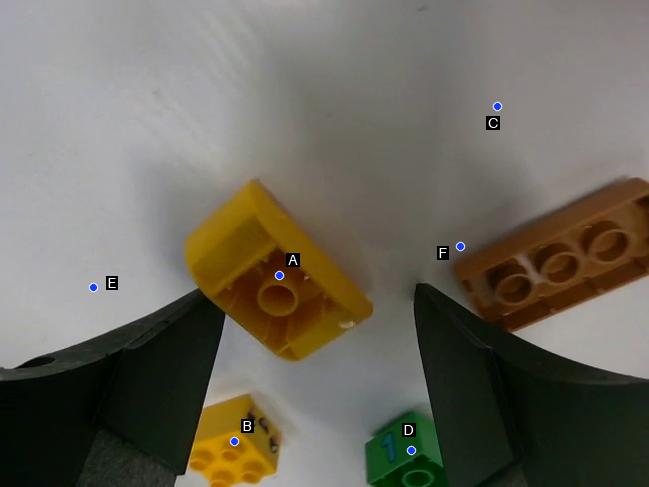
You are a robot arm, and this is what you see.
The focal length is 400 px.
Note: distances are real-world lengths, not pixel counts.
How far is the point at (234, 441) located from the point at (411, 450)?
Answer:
7.2 cm
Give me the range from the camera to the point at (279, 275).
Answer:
12.3 cm
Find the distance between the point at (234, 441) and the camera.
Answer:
16.2 cm
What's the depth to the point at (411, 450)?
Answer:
16.2 cm
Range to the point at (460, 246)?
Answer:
13.9 cm
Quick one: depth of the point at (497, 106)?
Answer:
11.7 cm
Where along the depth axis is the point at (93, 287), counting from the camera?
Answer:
15.0 cm
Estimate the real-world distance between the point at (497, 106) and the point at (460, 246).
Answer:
4.7 cm
